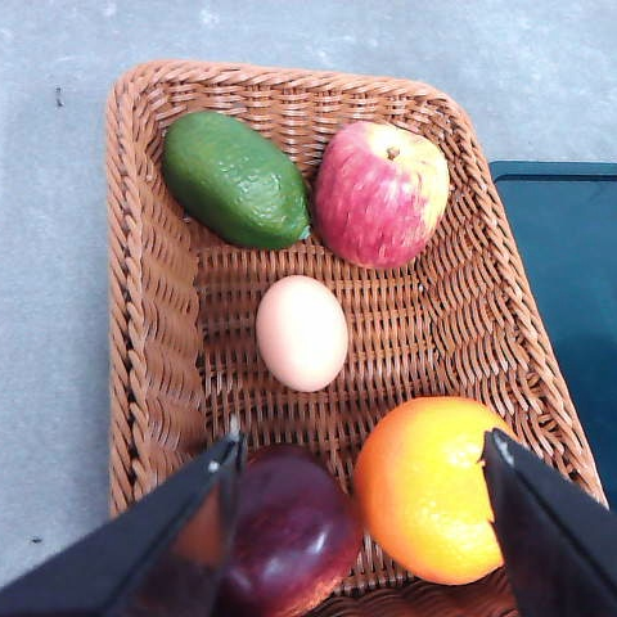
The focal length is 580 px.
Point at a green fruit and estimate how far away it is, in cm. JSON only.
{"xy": [232, 179], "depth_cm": 28.5}
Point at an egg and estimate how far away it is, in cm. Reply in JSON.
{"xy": [300, 318], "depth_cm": 27.3}
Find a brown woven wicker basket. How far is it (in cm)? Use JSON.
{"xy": [446, 324], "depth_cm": 32.7}
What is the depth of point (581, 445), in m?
0.268
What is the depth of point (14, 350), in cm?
28.2
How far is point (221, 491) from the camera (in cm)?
10.6
